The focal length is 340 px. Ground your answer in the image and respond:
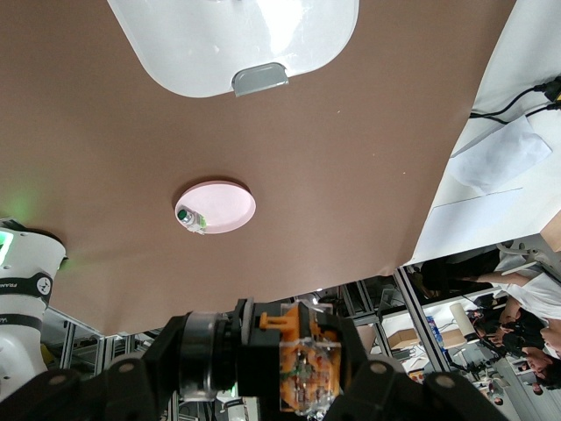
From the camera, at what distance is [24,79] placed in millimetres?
483

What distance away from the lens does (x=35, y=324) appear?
674 millimetres

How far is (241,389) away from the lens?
0.13 metres

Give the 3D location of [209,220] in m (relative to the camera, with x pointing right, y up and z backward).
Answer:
(-0.180, -0.015, -0.824)

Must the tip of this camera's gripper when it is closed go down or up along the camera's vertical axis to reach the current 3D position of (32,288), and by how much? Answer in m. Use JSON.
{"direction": "down", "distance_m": 0.090}

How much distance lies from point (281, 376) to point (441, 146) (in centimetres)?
79.1

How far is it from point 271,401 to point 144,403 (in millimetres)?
59

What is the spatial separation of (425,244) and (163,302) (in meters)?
0.94

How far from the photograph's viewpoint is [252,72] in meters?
0.38

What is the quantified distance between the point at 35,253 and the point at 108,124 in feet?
1.19

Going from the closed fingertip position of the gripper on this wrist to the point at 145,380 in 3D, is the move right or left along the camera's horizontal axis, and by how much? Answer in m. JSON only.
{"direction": "left", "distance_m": 0.033}

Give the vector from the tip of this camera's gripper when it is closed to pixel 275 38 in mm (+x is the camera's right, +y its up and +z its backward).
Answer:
(2, 248, -191)

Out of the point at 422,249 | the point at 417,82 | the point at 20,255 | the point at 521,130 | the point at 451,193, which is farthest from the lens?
the point at 422,249

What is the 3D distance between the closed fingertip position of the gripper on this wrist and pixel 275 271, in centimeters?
97.1

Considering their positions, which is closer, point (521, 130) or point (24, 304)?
point (24, 304)

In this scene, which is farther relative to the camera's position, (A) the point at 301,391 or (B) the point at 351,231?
(B) the point at 351,231

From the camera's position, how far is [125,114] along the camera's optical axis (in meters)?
0.56

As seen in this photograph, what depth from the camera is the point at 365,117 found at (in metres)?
0.67

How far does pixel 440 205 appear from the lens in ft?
3.35

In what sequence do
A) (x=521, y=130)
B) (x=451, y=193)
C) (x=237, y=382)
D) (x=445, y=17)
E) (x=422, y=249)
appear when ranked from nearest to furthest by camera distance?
1. (x=237, y=382)
2. (x=445, y=17)
3. (x=521, y=130)
4. (x=451, y=193)
5. (x=422, y=249)

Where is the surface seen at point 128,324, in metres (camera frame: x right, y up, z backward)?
(-0.564, -0.400, -1.230)

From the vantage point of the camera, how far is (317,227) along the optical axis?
962 millimetres

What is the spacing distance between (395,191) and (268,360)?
0.84m

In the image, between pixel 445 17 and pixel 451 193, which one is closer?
pixel 445 17

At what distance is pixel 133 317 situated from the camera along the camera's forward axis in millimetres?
1198

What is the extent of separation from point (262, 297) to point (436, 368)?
2.145 feet

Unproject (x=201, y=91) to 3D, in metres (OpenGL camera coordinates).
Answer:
(-0.095, 0.141, -0.391)
